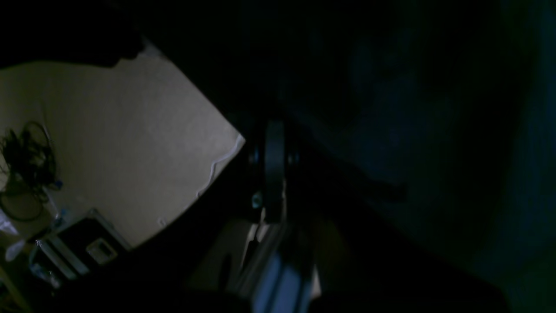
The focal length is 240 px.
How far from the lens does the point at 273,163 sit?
3.47 inches

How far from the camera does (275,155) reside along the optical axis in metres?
0.088

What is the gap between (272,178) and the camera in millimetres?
89
